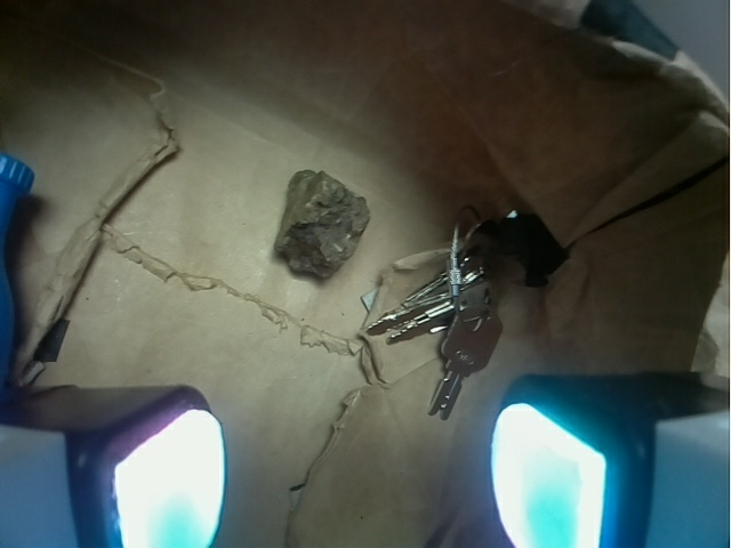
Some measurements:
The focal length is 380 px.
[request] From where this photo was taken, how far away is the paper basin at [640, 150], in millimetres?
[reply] 84 mm.
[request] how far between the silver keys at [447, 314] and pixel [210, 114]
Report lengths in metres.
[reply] 0.124 m.
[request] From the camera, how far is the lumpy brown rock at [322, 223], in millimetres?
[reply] 129 mm.
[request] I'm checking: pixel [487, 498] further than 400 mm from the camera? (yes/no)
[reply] No.
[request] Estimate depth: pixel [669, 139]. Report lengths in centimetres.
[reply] 7.5 cm.
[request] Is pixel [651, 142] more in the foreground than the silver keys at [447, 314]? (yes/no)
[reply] Yes.
